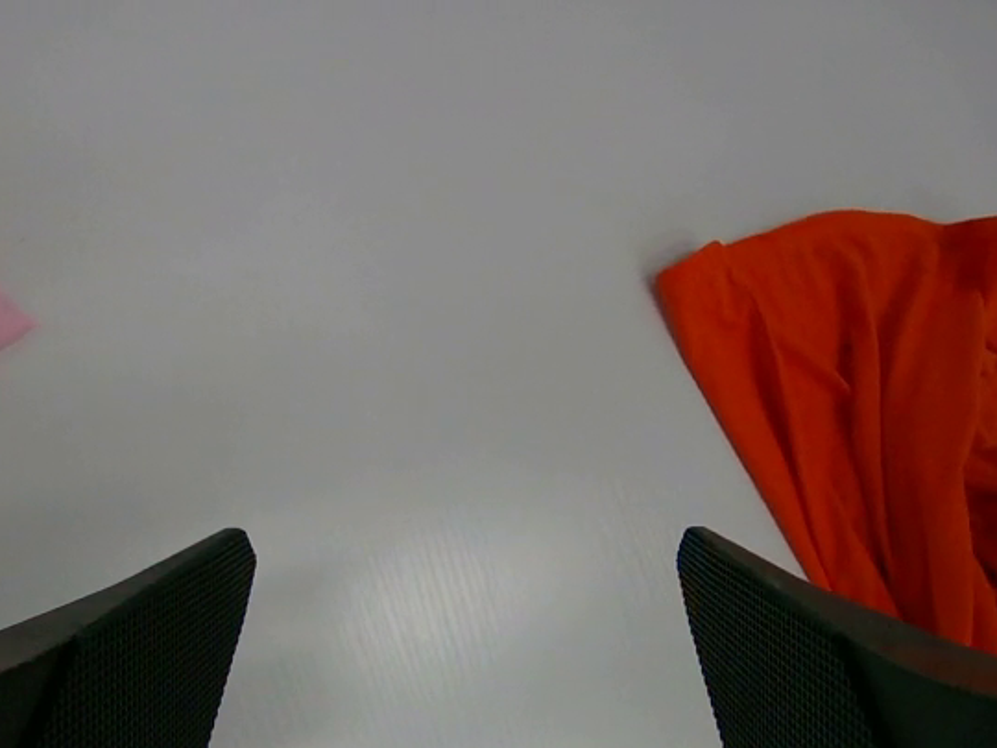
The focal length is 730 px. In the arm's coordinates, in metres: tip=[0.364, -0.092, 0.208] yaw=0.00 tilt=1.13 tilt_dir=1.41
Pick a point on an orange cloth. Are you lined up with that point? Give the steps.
Orange cloth: at (842, 337)
Where the gripper would land, going straight down: (328, 579)
Offset right in the image ≈ 0.331 m
Offset up in the image ≈ 0.163 m
Image right, in the arm's axes = (cos(yaw), sin(yaw)) = (cos(0.00), sin(0.00)) = (1.000, 0.000)
Image up, in the arm's axes = (-sin(yaw), cos(yaw)) = (0.000, 1.000)
Move = offset right * image right + offset up * image up = 0.331 * (1.000, 0.000) + 0.163 * (0.000, 1.000) = (0.331, 0.163) m
Target = tip + move = (0.364, -0.092) + (0.331, 0.163) = (0.695, 0.071) m
Length of the move = sqrt(0.331^2 + 0.163^2) = 0.369 m
Lined up (within 0.02 m)? 0.369 >= 0.02, so no
